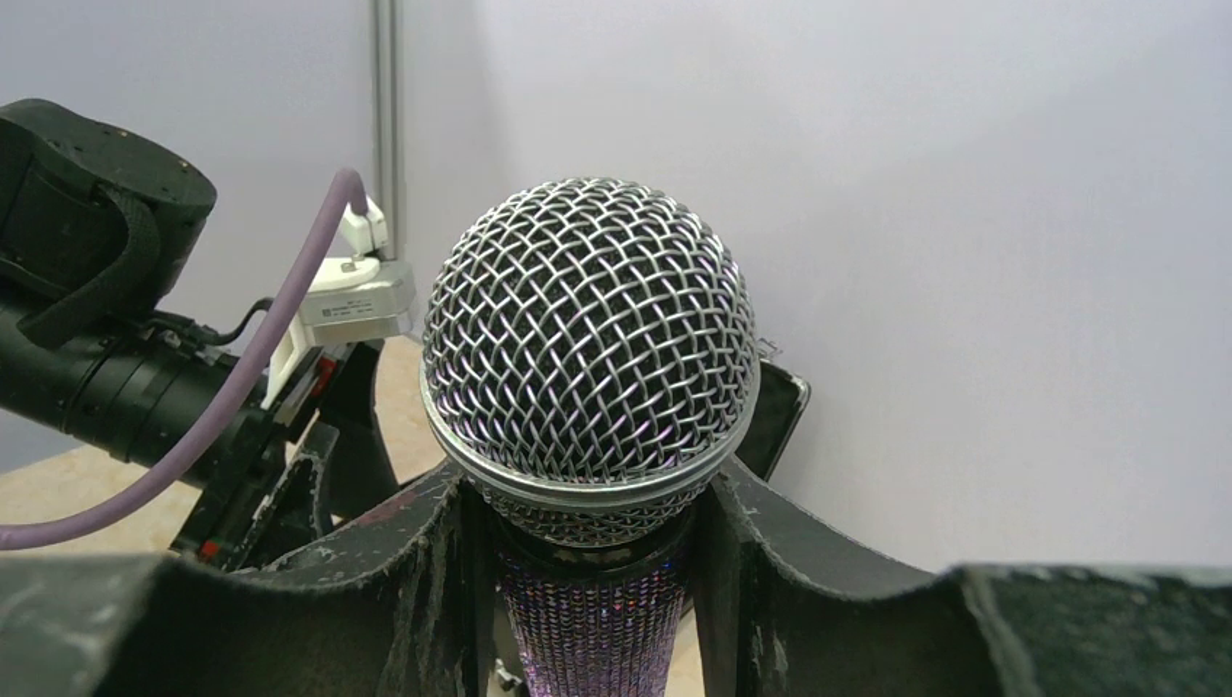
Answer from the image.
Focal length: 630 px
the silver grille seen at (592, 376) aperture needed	5.1 centimeters.
